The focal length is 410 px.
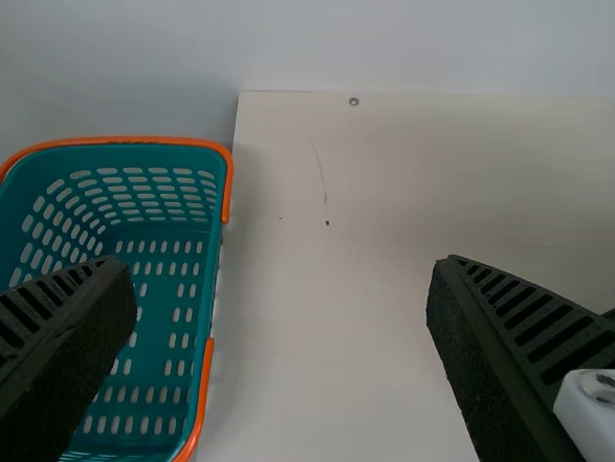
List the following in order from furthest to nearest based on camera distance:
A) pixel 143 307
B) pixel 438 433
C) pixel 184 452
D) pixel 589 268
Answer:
pixel 143 307 > pixel 589 268 > pixel 438 433 > pixel 184 452

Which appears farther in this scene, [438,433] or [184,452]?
[438,433]

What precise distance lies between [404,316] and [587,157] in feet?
1.17

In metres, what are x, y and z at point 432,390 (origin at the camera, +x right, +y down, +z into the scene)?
(0.127, 0.162, 0.413)

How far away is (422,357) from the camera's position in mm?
428

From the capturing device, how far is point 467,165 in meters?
0.55

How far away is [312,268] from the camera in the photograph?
0.48m

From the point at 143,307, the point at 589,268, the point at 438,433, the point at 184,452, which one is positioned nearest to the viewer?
the point at 184,452

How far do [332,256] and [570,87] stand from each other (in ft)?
1.46

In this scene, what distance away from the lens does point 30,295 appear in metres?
0.09

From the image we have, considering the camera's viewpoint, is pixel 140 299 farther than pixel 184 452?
Yes

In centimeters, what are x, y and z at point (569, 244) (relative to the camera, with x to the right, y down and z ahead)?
(31.9, 1.7, 49.1)

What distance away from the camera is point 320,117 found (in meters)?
0.58

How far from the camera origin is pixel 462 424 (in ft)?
1.31

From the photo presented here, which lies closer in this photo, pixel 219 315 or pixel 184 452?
pixel 184 452

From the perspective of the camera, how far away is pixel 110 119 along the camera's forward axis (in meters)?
0.66

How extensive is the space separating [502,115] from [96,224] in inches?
24.31

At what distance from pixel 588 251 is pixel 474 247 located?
139mm

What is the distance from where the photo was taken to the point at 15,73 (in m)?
0.58

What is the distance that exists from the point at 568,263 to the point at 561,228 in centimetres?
4.7

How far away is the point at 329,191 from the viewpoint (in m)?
0.53

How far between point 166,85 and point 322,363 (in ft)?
1.48

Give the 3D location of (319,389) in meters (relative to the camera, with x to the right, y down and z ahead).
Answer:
(0.012, 0.161, 0.414)
